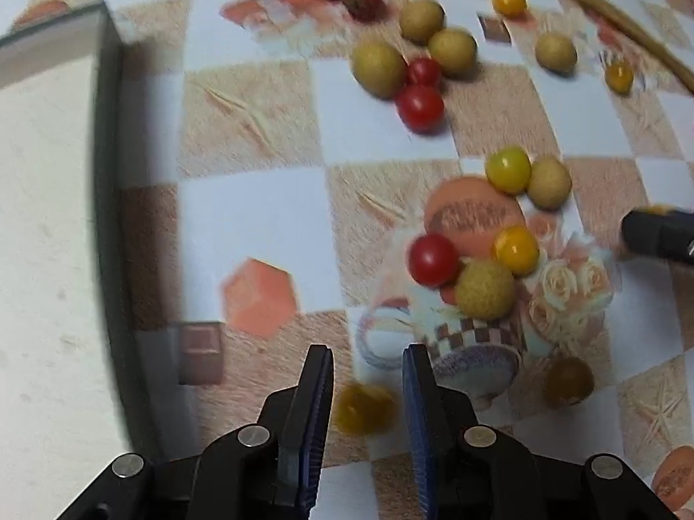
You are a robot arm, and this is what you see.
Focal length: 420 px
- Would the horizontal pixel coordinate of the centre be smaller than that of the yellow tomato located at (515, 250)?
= yes
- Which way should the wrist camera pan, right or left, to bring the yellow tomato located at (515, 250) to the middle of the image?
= right
